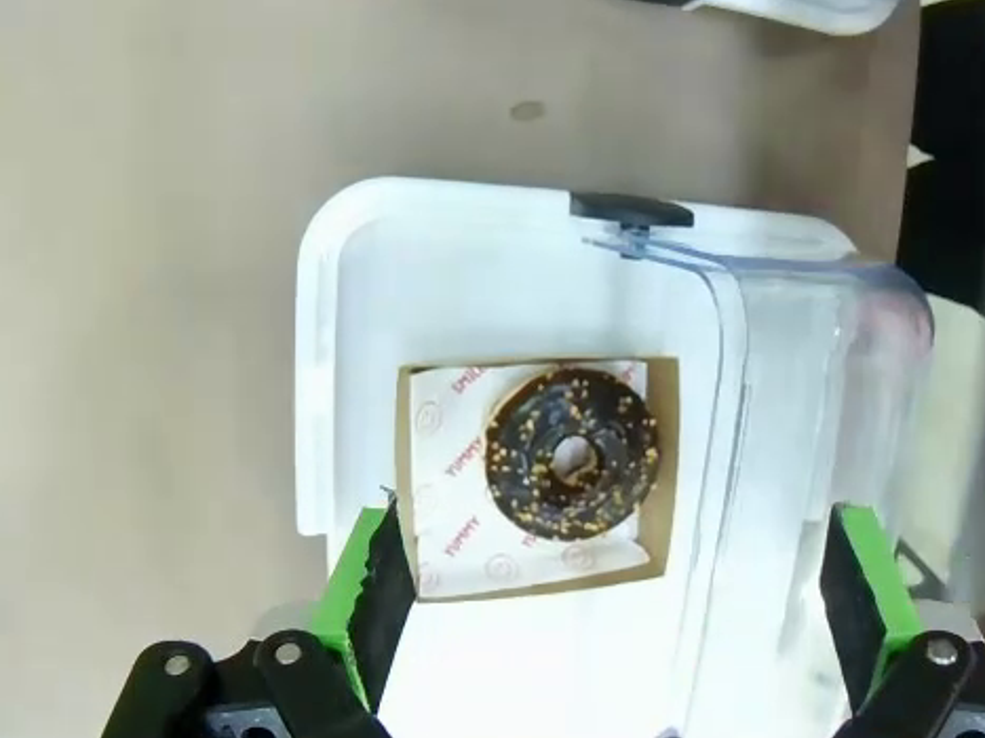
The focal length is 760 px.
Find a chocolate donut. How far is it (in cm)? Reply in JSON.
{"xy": [568, 412], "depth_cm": 37.8}
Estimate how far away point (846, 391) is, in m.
0.246
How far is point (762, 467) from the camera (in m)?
0.235
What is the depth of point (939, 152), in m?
0.447
